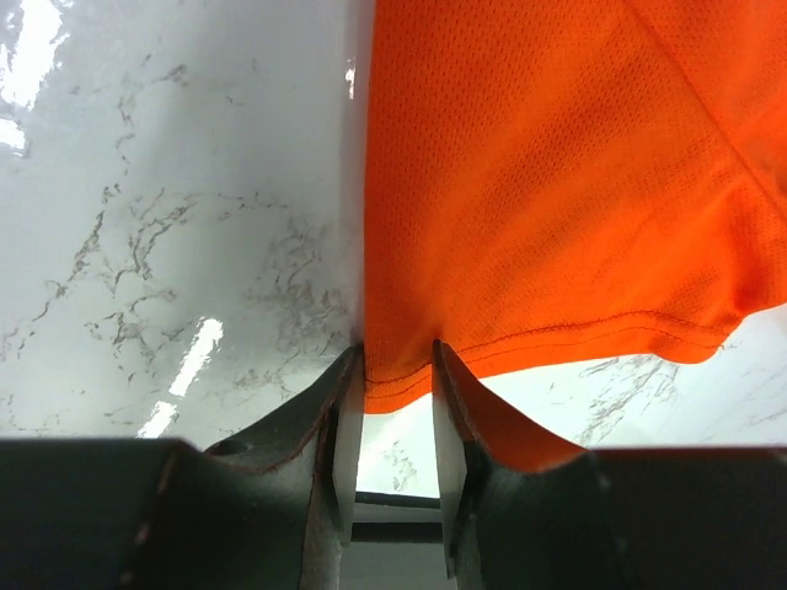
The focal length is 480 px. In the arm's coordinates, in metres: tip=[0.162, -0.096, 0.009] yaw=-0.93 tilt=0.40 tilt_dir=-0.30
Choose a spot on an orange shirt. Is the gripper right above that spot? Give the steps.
Orange shirt: at (553, 183)
Spot straight below the gripper: (394, 356)
Offset right in the picture ≈ 0.046 m
Offset up in the picture ≈ 0.050 m
Picture right, in the arm's axes = (cos(yaw), sin(yaw)) = (cos(-0.93), sin(-0.93)) = (0.598, -0.802)
Picture up, in the arm's axes = (-sin(yaw), cos(yaw)) = (0.802, 0.598)
Move = offset right × picture right + offset up × picture up = 0.046 × (0.598, -0.802) + 0.050 × (0.802, 0.598) = (0.068, -0.007) m
New position = tip + move = (0.162, -0.096) + (0.068, -0.007) = (0.230, -0.103) m
Length of the move = √(0.068² + (-0.007)²) = 0.068 m
Lined up (within 0.02 m)? 0.068 ≥ 0.02, so no
